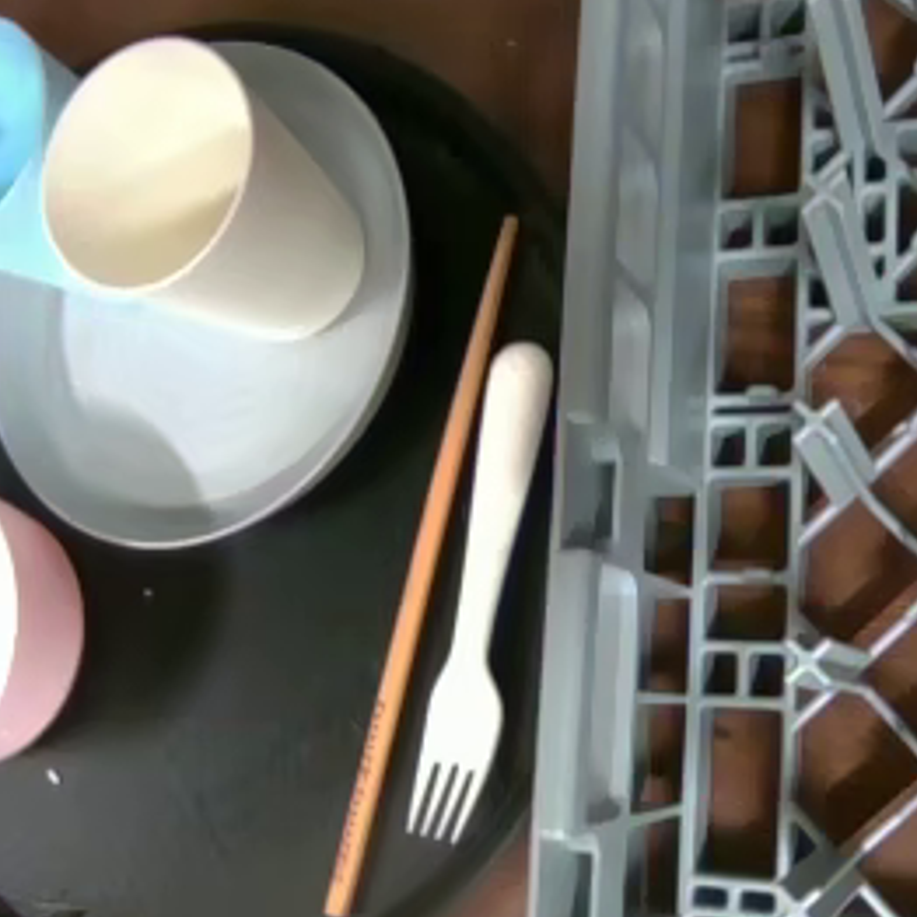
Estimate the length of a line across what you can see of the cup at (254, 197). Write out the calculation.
Physical span ≈ 9.7 cm
Edge pixels: (54, 139), (363, 229)
Span in the image = sqrt((363 - 54)^2 + (229 - 139)^2) = 322 px
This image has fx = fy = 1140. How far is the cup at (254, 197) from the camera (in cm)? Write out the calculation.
Depth = focal length * physical span / span in the image = 1140 * 9.7 / 322 = 34.3 cm
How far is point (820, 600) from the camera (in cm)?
33.4
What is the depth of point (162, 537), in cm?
40.0
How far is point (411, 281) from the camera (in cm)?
38.3
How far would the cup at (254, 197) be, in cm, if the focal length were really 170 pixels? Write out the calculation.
Depth = focal length * physical span / span in the image = 170 * 9.7 / 322 = 5.1 cm
